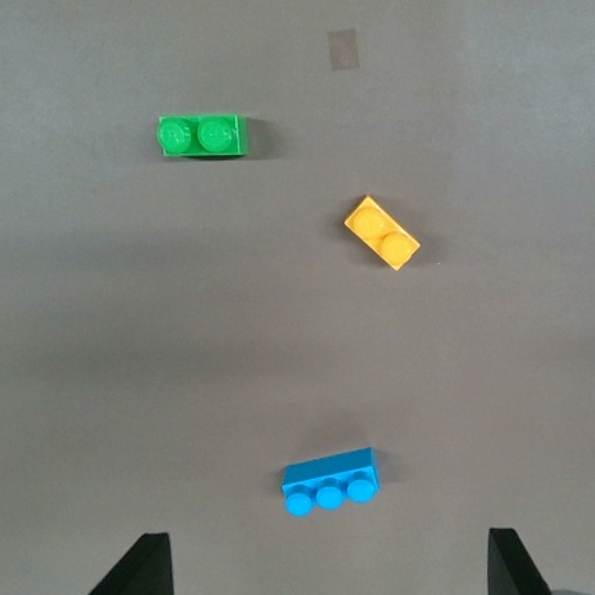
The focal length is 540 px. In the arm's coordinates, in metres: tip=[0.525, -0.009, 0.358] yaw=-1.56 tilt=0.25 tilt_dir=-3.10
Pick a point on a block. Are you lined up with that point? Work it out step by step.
Block: at (370, 222)
Going straight down, the gripper lands at: (352, 274)
Gap right in the image: about 0.017 m
Gap up in the image: about 0.054 m
Image right, in the arm's axes = (cos(yaw), sin(yaw)) = (cos(-1.56), sin(-1.56)) = (0.011, -1.000)
Image up, in the arm's axes = (-sin(yaw), cos(yaw)) = (1.000, 0.011)
Move = gap right * image right + gap up * image up = 0.017 * (0.011, -1.000) + 0.054 * (1.000, 0.011) = (0.054, -0.016) m
New position = tip + move = (0.525, -0.009) + (0.054, -0.016) = (0.579, -0.025) m
Distance to move = sqrt(0.054^2 + (-0.016)^2) = 0.056 m
Lined up (within 0.02 m)? 0.056 >= 0.02, so no
